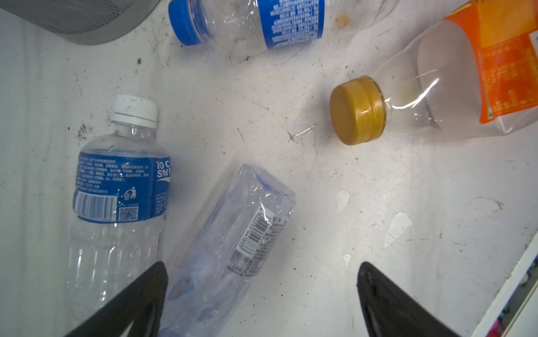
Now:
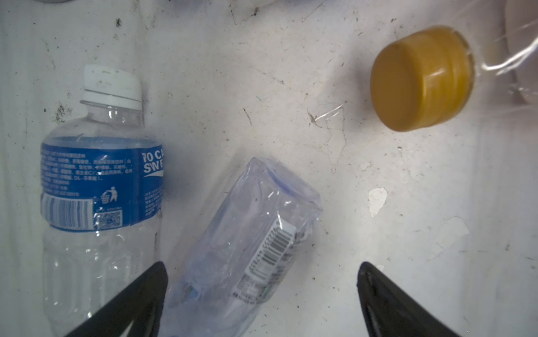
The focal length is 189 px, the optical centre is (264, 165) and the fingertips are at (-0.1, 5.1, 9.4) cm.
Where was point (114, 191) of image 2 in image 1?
[134, 190]
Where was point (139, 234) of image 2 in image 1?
[148, 230]
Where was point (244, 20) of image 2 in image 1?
[239, 63]
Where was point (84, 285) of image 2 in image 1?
[102, 270]
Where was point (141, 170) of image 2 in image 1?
[155, 175]
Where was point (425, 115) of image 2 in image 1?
[360, 134]
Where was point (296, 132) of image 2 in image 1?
[278, 147]
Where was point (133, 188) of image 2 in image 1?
[148, 189]
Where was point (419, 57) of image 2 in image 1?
[352, 96]
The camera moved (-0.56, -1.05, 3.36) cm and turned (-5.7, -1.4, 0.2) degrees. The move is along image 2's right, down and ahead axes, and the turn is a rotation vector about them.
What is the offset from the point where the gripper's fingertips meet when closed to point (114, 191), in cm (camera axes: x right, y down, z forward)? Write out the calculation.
Same point in image 1: (134, 190)
Lens distortion: small
With the camera's turn undone = (134, 190) rotated by (5.7, 1.4, -0.2) degrees = (142, 171)
Disparity in x = 142 − 114 = 28 px
Pixels from centre = 142 − 264 = -122 px
Depth = (focal length × move right − pixels from centre × move ahead) ÷ disparity = (189 × (-0.56) − (-122) × 3.36) ÷ 28 = (-105.84 − (-409.92)) ÷ 28 = 304.08 ÷ 28 = 10.9 cm
Right of the camera = (x − centre x) × depth ÷ focal length = (114 − 264) × 10.9 ÷ 189 = -8.7 cm
Down from the camera = (y − centre y) × depth ÷ focal length = (191 − 165) × 10.9 ÷ 189 = 1.5 cm
From the fingertips = (right, down, depth) − fingertips = (-8.7, 1.5, 10.9) − (-0.1, 5.1, 9.4) = (-8.6, -3.6, 1.5) cm
Between the fingers? no
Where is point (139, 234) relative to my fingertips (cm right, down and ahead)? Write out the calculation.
Same point in image 1: (148, 230)
Lens distortion: small
With the camera's turn undone = (148, 230) rotated by (5.7, 1.4, -0.2) degrees = (158, 209)
Disparity in y = 209 − 234 = -25 px
Pixels from centre = 209 − 165 = 44 px
Depth = (focal length × move down − pixels from centre × move ahead) ÷ disparity = (189 × (-1.05) − 44 × 3.36) ÷ (-25) = (-198.45 − 147.84) ÷ (-25) = -346.29 ÷ (-25) = 13.9 cm
Right of the camera ≈ -9.2 cm
Down from the camera ≈ 4.7 cm
From the fingertips = (right, down, depth) − fingertips = (-9.2, 4.7, 13.9) − (-0.1, 5.1, 9.4) = (-9.1, -0.4, 4.5) cm
Between the fingers? no
